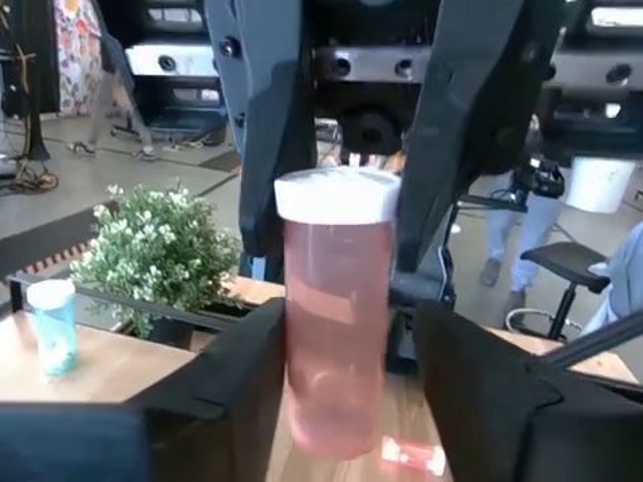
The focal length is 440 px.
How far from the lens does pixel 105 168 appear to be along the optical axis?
4.410 m

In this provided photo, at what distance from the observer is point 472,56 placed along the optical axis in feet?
0.318

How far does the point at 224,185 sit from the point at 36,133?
180.2cm

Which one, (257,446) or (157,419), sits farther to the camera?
(257,446)

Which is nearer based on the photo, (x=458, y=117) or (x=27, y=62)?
(x=458, y=117)

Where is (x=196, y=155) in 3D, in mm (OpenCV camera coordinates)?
(-1491, -1010, 5156)

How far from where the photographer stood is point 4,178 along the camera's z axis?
3.621 metres

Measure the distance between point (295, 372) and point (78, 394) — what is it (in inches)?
9.88

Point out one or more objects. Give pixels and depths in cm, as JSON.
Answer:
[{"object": "pink bottle", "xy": [336, 322], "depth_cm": 9.5}]

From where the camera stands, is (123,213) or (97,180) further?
(97,180)

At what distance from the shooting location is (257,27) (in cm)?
10.8

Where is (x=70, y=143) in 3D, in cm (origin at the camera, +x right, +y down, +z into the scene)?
(-297.7, -115.0, 509.6)

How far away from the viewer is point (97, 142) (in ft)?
17.156

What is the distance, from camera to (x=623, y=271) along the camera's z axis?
157.7 centimetres

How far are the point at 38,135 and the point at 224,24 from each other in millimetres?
4805

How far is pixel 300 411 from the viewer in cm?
10.3

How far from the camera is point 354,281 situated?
9.3cm

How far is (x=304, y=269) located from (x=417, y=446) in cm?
45.1
